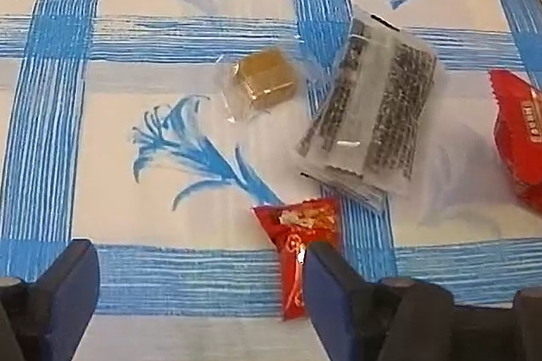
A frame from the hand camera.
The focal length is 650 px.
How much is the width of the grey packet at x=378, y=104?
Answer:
4.1 cm
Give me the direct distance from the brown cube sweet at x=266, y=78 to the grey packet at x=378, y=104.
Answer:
4.7 cm
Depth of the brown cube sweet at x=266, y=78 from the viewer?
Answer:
26.0 cm
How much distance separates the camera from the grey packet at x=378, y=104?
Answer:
24.3 cm
